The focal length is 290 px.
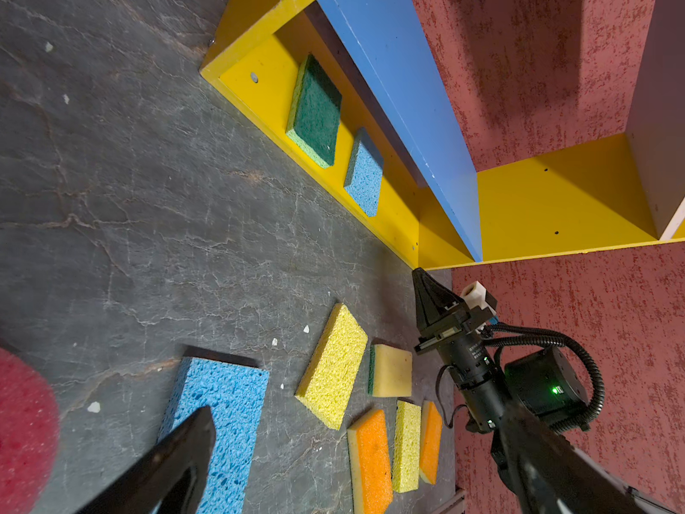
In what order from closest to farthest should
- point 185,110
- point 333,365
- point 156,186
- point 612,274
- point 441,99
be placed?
point 156,186, point 185,110, point 333,365, point 441,99, point 612,274

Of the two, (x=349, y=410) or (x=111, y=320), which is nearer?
(x=111, y=320)

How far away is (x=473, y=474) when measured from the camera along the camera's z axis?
2.366 feet

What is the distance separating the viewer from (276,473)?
0.285 meters

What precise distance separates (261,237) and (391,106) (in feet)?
0.581

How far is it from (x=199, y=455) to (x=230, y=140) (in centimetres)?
26.7

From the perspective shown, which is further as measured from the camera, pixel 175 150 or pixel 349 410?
pixel 349 410

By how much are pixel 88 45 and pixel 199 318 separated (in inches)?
7.69

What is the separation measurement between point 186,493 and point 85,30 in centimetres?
27.4

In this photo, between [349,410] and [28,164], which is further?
[349,410]

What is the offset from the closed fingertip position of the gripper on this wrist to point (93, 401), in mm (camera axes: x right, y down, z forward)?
(-157, 33, 93)

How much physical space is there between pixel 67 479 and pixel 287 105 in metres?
0.344

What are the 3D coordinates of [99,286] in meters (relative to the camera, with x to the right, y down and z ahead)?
(-0.156, 0.018, 0.196)

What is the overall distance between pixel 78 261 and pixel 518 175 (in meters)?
0.661

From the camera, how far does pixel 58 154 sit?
188 mm

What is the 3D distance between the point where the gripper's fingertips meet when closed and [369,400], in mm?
371

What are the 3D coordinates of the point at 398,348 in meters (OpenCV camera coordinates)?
(0.105, 0.157, 0.527)

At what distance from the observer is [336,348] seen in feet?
1.181

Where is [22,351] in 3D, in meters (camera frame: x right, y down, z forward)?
(-0.173, 0.048, 0.167)

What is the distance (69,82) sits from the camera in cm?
19.7

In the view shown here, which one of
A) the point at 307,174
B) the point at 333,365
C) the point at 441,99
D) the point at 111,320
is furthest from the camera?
the point at 441,99

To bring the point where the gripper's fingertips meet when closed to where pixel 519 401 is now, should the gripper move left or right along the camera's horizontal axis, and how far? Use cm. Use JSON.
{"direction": "right", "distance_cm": 19.2}

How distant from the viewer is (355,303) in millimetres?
435

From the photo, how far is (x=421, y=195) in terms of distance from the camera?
2.234 feet

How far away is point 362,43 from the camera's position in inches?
9.04

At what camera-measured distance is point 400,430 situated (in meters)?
0.476

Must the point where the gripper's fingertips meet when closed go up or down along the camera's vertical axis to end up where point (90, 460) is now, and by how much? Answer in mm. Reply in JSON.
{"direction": "down", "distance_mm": 64}
